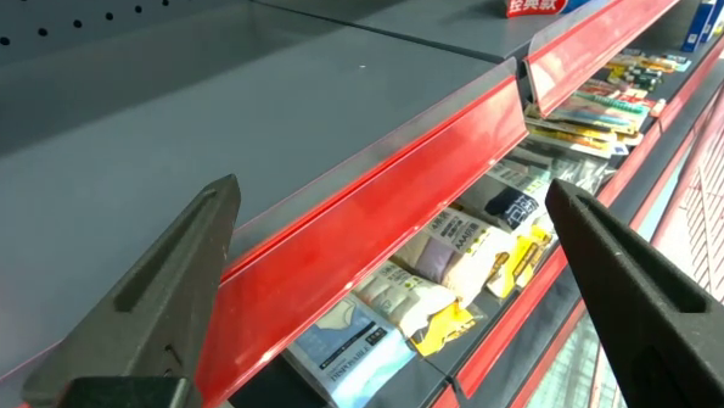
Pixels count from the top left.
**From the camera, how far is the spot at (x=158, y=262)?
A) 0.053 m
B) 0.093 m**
B) 0.093 m

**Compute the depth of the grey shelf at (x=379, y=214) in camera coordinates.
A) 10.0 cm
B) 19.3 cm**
B) 19.3 cm

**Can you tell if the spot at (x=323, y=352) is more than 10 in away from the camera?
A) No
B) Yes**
B) Yes

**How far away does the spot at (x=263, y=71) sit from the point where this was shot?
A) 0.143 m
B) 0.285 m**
B) 0.285 m

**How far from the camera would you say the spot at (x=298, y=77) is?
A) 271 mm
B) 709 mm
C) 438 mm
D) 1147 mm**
A) 271 mm

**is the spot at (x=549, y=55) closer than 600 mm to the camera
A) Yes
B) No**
A) Yes

